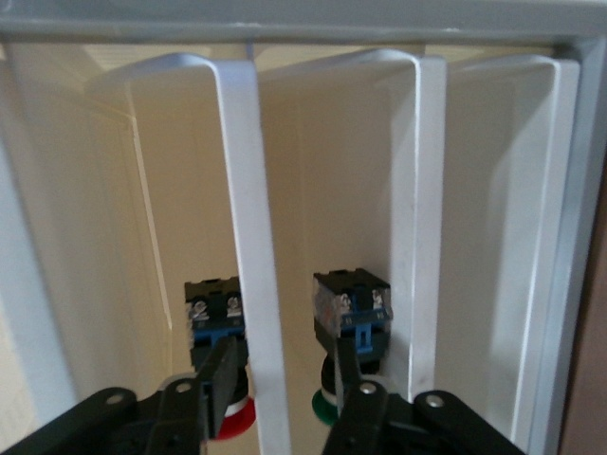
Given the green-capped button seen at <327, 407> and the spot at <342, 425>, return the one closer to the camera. The spot at <342, 425>
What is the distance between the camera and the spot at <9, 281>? ~9.9 cm
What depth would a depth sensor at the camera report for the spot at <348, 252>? ~21.4 cm
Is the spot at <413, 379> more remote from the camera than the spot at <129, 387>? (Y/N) N
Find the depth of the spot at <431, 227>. ~14.2 cm
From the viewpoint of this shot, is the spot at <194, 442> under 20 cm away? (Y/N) Y
